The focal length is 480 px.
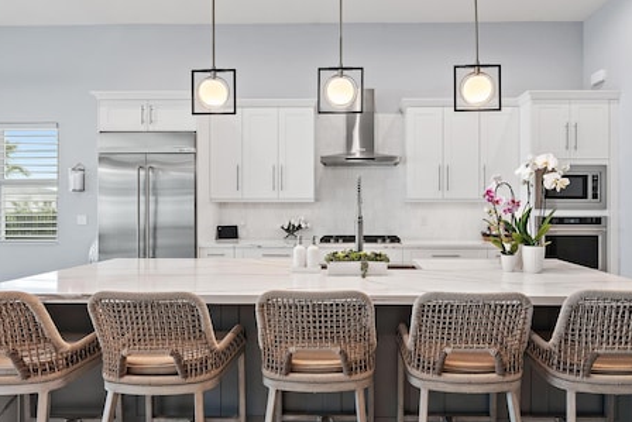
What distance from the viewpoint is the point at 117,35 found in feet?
17.7

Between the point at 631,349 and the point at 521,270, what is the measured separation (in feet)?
3.00

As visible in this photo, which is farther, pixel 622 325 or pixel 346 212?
pixel 346 212

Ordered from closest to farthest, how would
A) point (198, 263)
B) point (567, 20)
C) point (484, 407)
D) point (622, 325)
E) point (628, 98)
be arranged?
point (622, 325) → point (484, 407) → point (198, 263) → point (628, 98) → point (567, 20)

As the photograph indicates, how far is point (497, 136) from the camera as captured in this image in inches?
182

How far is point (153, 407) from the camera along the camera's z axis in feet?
7.79

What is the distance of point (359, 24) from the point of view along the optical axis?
201 inches

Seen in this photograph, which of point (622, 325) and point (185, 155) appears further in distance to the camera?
point (185, 155)

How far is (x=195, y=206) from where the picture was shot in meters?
4.58

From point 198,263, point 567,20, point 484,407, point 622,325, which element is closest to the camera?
point 622,325

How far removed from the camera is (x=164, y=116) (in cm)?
467

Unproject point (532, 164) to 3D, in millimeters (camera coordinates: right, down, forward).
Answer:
(1166, -250, 2479)

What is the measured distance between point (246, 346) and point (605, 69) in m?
4.35

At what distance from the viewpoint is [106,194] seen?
4.63 metres

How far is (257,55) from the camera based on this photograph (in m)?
5.22

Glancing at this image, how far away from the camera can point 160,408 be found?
2407 mm

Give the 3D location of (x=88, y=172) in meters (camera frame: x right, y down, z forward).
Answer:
(-2.47, -0.42, 5.43)

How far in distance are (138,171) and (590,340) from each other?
4031mm

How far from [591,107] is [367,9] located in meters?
2.38

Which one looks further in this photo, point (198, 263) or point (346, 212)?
point (346, 212)

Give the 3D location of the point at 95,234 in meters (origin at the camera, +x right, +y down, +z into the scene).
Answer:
(-2.41, 0.26, 5.45)

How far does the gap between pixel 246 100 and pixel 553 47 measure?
10.8 ft

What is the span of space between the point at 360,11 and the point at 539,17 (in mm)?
1890
